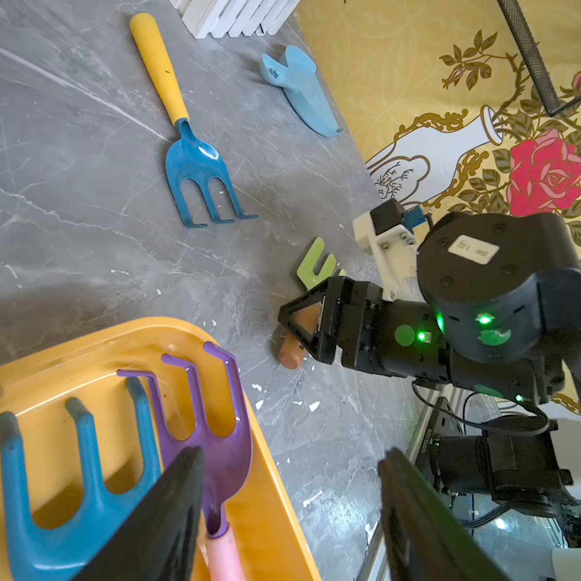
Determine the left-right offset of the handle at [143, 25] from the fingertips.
Roughly 5.4 in to the left for the handle at [143, 25].

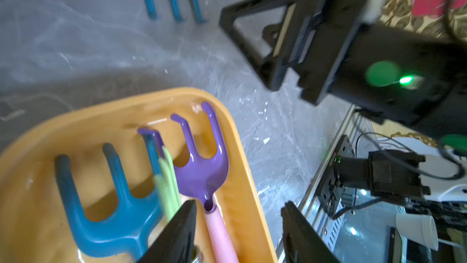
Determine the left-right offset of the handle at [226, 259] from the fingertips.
Roughly 0.4 in to the left for the handle at [226, 259].

